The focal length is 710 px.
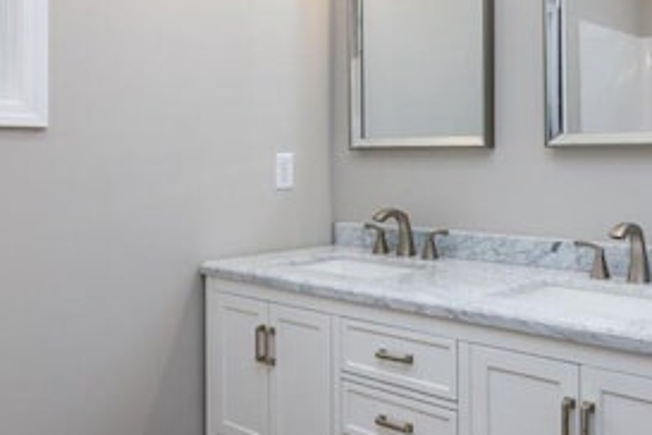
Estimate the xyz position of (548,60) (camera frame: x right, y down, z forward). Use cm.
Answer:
(62, -44, 191)

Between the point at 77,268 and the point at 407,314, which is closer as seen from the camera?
the point at 407,314

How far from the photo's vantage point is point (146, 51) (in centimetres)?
208

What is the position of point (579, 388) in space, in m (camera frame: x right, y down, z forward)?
(0.48, 0.32, 1.33)

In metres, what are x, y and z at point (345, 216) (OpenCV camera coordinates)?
(0.08, -0.01, 2.59)

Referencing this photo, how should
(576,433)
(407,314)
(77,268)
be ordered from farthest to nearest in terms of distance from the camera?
(77,268) → (407,314) → (576,433)

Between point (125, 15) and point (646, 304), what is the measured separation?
5.14 ft

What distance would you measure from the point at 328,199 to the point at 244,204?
1.24 feet

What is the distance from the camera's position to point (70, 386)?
200cm

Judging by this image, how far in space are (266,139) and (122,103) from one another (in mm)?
511

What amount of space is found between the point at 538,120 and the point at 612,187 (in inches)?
11.6

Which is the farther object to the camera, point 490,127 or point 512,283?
point 490,127

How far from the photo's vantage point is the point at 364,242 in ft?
8.24

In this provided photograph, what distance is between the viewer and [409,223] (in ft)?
7.61

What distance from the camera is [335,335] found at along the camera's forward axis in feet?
5.97

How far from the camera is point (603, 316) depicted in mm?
1518

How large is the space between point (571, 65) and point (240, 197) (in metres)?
1.11

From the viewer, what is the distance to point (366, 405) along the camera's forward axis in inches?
69.2

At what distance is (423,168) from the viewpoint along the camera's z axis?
91.5 inches

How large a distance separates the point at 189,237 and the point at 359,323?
2.30ft

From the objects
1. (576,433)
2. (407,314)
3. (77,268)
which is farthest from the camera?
(77,268)

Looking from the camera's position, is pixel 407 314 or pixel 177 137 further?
pixel 177 137

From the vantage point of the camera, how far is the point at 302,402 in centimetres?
193
